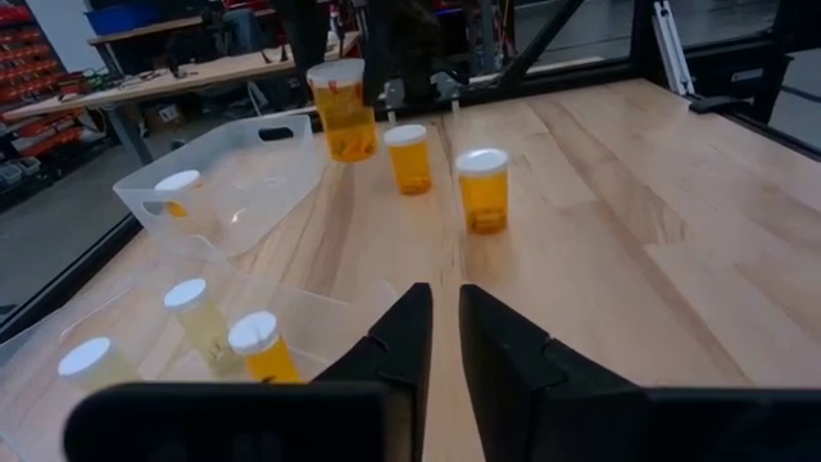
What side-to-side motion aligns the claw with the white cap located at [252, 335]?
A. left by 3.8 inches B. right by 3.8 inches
A

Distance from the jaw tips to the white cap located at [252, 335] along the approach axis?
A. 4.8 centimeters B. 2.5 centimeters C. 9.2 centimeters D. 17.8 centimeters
C

